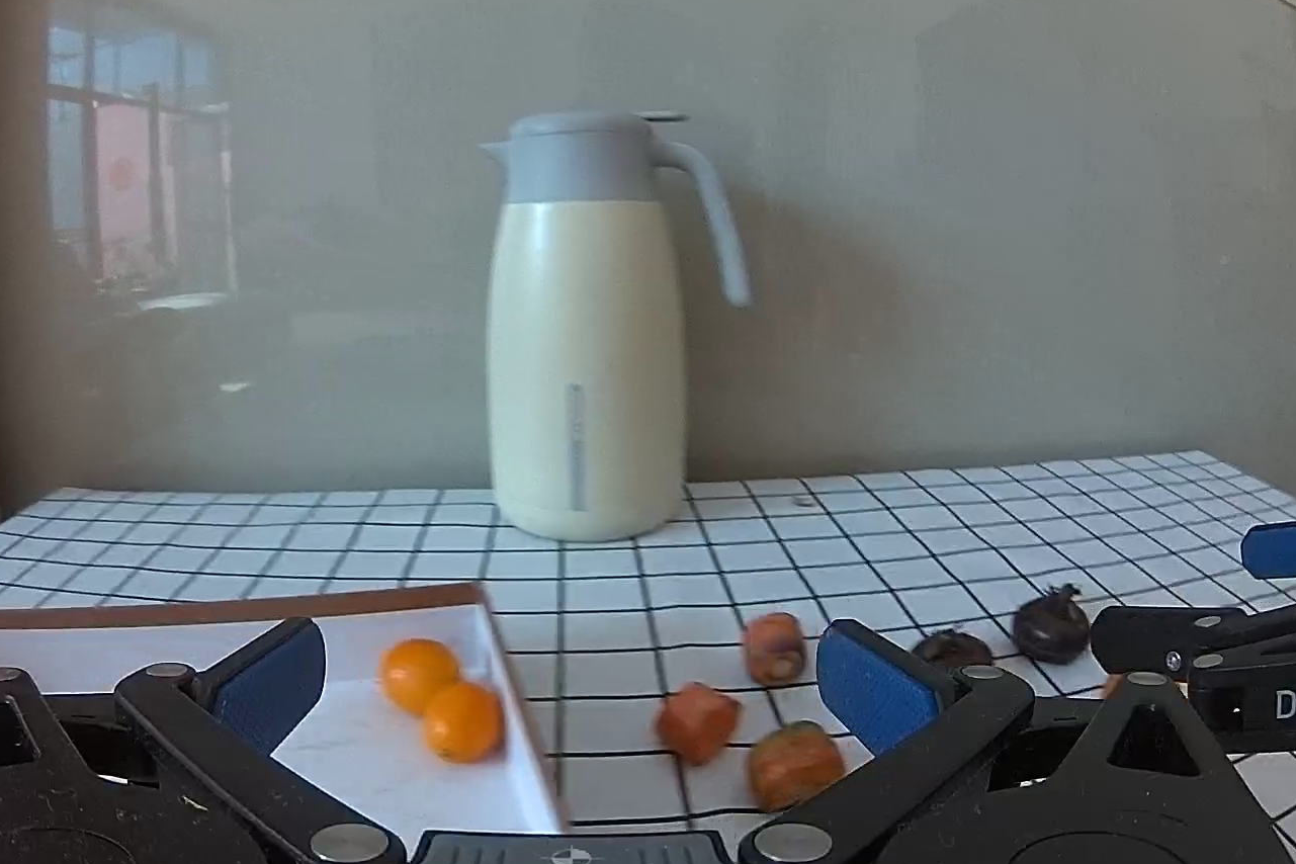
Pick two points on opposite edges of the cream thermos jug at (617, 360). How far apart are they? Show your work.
Physical size ≈ 26.7 cm
Edge pixels: (615, 113), (620, 537)
Apparent size = √((620 − 615)² + (537 − 113)²) = 424 px
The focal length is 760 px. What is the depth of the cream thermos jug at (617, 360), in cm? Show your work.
Distance from the camera = focal length × physical size ÷ apparent size = 760 × 26.7 ÷ 424 = 47.9 cm
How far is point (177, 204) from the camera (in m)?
0.557
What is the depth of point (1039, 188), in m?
0.550
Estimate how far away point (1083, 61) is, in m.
0.516
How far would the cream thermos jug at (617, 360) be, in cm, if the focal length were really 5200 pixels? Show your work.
Distance from the camera = focal length × physical size ÷ apparent size = 5200 × 26.7 ÷ 424 = 327.5 cm
